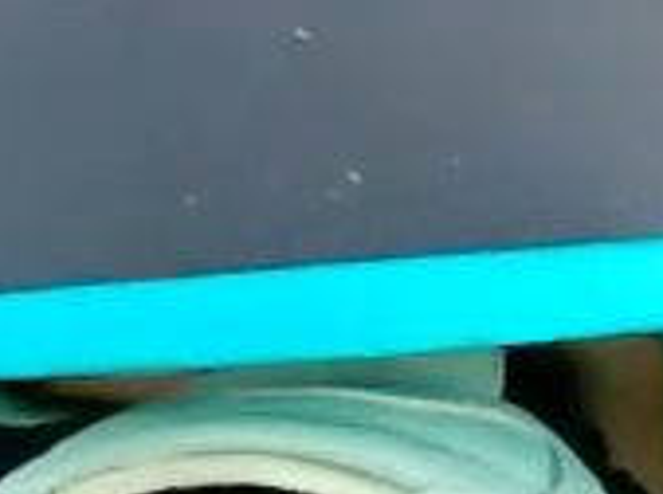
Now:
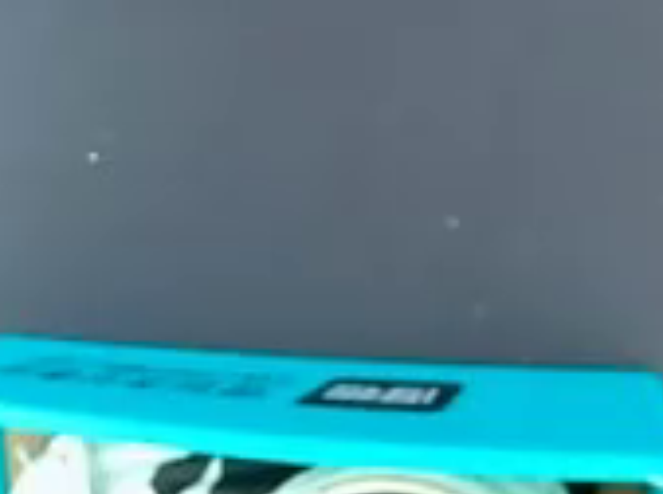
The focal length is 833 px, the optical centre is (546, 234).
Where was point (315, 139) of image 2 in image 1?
out of view
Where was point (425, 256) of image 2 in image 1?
[265, 81]
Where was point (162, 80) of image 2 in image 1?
out of view
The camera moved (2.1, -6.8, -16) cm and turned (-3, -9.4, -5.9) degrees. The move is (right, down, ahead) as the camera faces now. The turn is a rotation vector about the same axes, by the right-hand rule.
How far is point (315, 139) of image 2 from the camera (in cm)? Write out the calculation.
In image 1: out of view, so can't triangulate
Depth ≈ 37.9 cm
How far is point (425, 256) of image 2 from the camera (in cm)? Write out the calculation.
In image 1: (265, 81)
Lens distortion: too large to triangulate
Depth ≈ 37.5 cm
